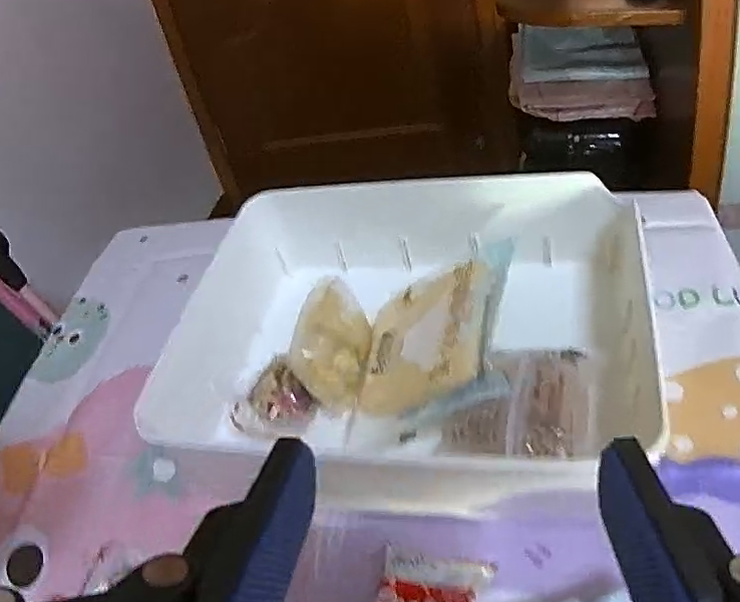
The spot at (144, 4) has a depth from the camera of 144.1cm.
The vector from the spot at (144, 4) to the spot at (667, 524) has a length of 172.7cm.
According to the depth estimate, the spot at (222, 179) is 187.3cm from the camera.
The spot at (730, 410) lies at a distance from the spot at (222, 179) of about 173.7cm.
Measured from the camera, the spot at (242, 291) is 49.2cm away.
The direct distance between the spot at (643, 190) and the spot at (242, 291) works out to 98.5cm.
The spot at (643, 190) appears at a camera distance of 117.7cm.
